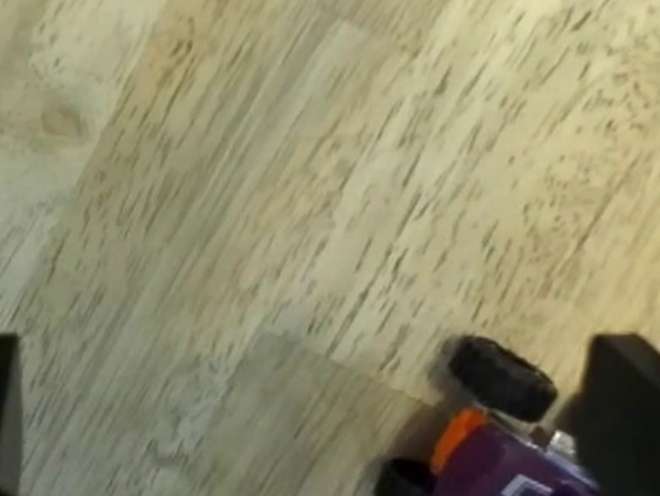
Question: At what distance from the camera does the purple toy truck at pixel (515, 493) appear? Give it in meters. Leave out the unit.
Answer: 0.273

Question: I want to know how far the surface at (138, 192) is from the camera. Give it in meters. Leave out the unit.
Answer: 0.270

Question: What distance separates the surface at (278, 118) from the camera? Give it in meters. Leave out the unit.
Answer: 0.273

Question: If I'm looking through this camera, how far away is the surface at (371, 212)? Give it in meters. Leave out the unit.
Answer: 0.287

